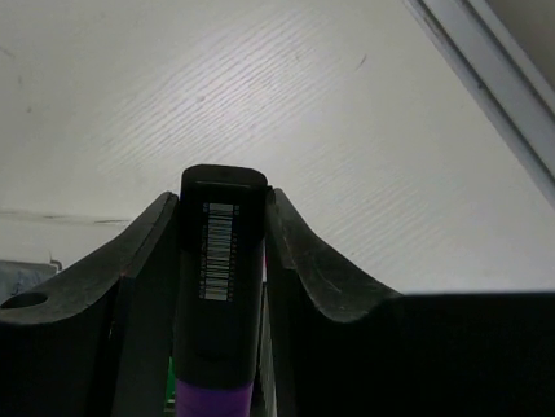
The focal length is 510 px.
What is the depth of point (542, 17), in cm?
35.8
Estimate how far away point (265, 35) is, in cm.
35.8
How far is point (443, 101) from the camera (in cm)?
35.2
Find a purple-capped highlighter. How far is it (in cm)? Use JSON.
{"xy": [223, 197], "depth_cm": 14.0}
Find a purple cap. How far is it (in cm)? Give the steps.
Position in the image: (211, 416)
Endpoints: (176, 411), (249, 413)
Size in pixels = √((249 − 176)² + (413 − 411)²) = 73 px
Actual size ≈ 2.3 cm
Depth = focal length × actual size / size in pixels = 510 × 2.3 / 73 = 16.1 cm
